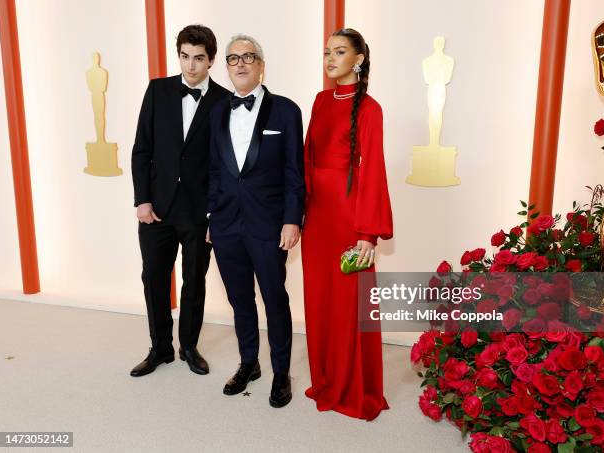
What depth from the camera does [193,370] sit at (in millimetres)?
3048

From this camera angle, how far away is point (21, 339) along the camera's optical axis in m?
3.51

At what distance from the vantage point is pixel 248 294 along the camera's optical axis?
2.77 m

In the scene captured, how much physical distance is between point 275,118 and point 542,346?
1.45 m

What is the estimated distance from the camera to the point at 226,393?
281cm

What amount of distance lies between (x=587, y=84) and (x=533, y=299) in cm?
140

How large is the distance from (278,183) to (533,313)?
47.7 inches

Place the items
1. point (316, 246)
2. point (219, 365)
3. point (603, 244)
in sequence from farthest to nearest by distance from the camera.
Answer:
point (219, 365) → point (316, 246) → point (603, 244)

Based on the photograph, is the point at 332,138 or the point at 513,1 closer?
the point at 332,138

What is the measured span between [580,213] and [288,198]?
1.39 meters

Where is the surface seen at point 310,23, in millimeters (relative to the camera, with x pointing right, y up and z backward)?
(51, 1223, -3353)

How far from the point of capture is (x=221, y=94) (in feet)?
9.13

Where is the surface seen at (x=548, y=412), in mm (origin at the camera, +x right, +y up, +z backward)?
(908, -685, -2049)

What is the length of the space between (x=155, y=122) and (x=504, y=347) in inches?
75.1

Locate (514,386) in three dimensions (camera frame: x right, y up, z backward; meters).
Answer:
(0.80, -0.60, -2.10)

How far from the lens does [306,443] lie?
2422 millimetres

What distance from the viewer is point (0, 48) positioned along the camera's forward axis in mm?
4043

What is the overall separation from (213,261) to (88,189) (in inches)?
43.5

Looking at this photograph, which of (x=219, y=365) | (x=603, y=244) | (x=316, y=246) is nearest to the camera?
(x=603, y=244)

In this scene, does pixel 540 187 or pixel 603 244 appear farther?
pixel 540 187

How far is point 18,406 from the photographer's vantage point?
2708mm

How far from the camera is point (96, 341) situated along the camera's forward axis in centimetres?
348
